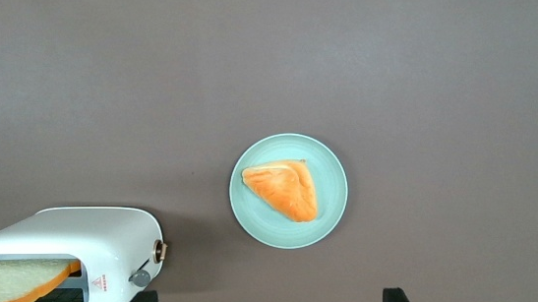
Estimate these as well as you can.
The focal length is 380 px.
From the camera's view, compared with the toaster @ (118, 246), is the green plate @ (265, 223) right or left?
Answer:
right
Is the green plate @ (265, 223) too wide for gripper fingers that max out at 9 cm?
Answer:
yes
